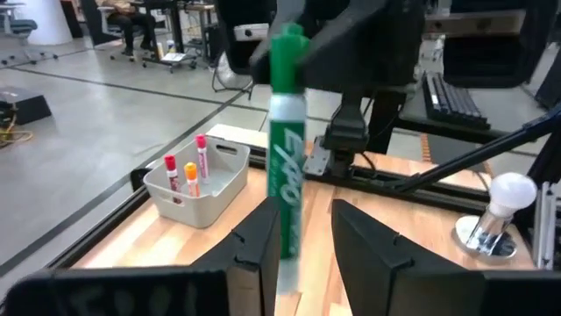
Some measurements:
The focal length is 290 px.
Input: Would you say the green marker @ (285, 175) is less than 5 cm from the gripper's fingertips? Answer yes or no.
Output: yes
